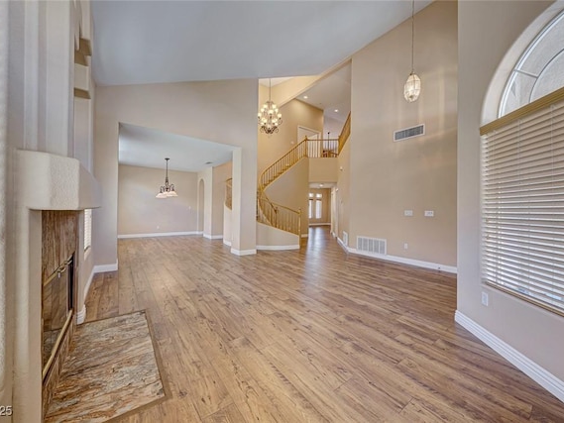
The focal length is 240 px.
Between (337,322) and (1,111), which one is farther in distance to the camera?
(337,322)

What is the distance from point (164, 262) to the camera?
5.53 m

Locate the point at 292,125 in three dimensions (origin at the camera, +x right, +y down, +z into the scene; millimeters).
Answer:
(487, -4146, 11405)

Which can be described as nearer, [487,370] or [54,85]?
[54,85]

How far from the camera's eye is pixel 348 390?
5.67ft

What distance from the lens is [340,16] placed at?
14.5 ft

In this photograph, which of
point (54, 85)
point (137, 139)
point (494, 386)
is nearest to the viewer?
point (54, 85)

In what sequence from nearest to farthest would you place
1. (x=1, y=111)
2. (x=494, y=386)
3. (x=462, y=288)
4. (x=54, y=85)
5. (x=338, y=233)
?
(x=1, y=111), (x=54, y=85), (x=494, y=386), (x=462, y=288), (x=338, y=233)

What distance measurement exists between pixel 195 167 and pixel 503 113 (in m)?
9.07

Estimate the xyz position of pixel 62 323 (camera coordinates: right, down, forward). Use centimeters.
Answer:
(-177, 90, 184)

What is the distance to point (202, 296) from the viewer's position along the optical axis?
11.3ft

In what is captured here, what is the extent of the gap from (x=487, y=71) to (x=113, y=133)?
5.66 metres

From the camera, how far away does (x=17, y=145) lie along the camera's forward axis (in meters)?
0.98

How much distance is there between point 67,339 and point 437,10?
8.27 metres

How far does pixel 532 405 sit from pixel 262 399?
184 cm

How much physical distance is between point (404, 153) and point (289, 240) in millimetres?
4018

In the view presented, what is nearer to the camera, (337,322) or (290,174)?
(337,322)

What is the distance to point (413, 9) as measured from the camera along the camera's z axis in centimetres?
547

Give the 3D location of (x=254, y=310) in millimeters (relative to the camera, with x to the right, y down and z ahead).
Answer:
(-365, 1270, 3011)

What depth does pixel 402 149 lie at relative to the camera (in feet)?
19.2

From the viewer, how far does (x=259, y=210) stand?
8.09m

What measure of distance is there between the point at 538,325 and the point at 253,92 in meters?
6.88

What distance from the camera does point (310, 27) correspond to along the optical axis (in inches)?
159
